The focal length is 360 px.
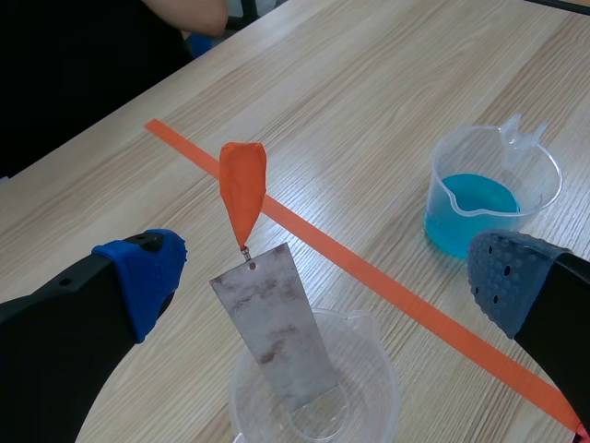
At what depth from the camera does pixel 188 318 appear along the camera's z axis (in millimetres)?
323

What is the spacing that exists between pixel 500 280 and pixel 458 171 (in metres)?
0.267

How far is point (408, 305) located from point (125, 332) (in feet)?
0.866

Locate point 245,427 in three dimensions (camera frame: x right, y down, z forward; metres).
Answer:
(-0.029, 0.109, 0.196)

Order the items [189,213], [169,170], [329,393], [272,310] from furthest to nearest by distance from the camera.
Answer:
[169,170]
[189,213]
[329,393]
[272,310]

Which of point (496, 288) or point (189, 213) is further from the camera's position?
point (189, 213)

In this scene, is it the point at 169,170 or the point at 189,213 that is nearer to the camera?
the point at 189,213

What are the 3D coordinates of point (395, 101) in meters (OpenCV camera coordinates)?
(0.123, -0.159, 0.455)

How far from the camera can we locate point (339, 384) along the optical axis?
0.281 metres

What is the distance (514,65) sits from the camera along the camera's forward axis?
475 millimetres

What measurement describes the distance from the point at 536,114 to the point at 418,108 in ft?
0.446

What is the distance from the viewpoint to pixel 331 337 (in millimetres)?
238

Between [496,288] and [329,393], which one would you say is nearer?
[496,288]

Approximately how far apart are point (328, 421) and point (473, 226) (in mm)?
184

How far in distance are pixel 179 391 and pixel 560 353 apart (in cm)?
27.9

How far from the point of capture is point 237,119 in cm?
46.5

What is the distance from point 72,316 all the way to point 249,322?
137 millimetres

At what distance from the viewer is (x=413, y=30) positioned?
539mm

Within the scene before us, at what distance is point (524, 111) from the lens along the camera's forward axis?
42.8 cm

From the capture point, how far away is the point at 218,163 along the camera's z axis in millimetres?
424

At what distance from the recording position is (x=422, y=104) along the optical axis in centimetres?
44.9

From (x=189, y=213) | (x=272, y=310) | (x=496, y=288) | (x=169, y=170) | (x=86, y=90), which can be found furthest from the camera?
(x=86, y=90)

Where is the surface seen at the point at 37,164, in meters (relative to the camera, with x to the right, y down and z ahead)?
(-0.326, -0.079, 0.448)
